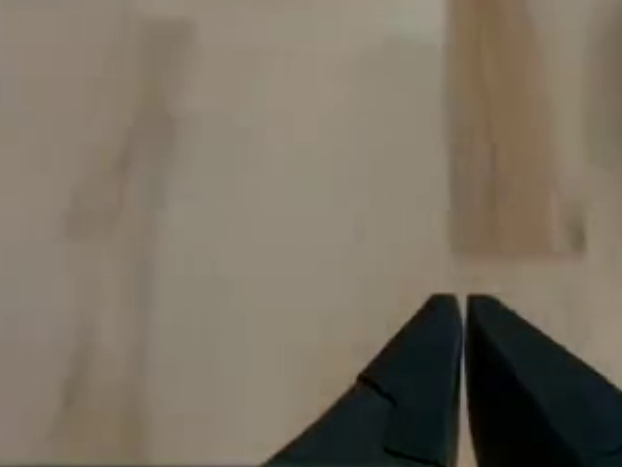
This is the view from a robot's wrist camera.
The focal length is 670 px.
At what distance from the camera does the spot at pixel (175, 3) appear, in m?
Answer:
0.217
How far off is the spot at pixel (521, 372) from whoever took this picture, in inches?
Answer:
2.9
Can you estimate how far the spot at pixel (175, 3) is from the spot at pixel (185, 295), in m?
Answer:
0.091
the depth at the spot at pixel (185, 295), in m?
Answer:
0.203
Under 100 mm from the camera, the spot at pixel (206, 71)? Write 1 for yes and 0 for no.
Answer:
0
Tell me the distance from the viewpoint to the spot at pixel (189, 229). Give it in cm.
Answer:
20.6
